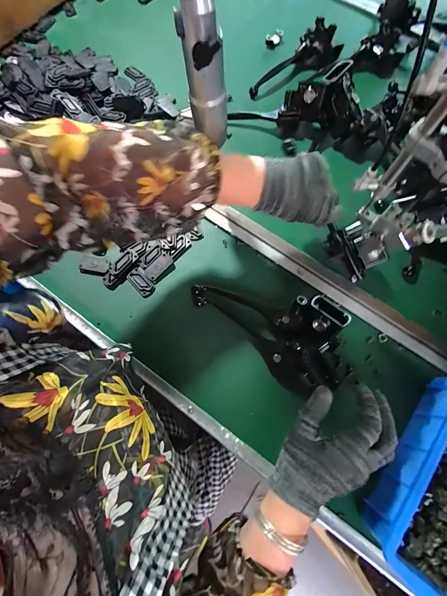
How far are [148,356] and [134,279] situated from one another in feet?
0.403

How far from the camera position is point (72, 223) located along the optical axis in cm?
22.0

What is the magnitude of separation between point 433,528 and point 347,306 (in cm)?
27.4

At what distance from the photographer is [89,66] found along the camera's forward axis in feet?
1.646

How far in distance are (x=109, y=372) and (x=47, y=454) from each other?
0.069 metres

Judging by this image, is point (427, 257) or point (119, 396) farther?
point (427, 257)

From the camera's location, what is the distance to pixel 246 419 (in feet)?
1.166

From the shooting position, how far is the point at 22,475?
0.523 ft

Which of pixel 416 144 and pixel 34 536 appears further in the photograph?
pixel 416 144

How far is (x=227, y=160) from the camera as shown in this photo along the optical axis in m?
0.284

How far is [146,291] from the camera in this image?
0.400m

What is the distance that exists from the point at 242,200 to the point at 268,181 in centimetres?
3.7

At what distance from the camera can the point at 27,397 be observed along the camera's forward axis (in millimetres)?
182

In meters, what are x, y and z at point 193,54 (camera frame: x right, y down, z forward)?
(-0.027, -0.219, 0.230)

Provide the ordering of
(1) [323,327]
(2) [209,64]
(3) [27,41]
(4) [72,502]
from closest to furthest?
(4) [72,502]
(2) [209,64]
(1) [323,327]
(3) [27,41]

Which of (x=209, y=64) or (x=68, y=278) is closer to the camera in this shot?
(x=209, y=64)

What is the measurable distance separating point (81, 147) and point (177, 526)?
1.077ft

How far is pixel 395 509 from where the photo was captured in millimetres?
282

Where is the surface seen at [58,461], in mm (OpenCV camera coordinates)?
(-122, 121, 189)

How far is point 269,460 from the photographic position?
13.37 inches

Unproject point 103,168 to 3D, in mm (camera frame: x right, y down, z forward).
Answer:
(-105, -115, 226)

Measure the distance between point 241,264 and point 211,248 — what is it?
56mm

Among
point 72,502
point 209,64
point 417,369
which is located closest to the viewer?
point 72,502
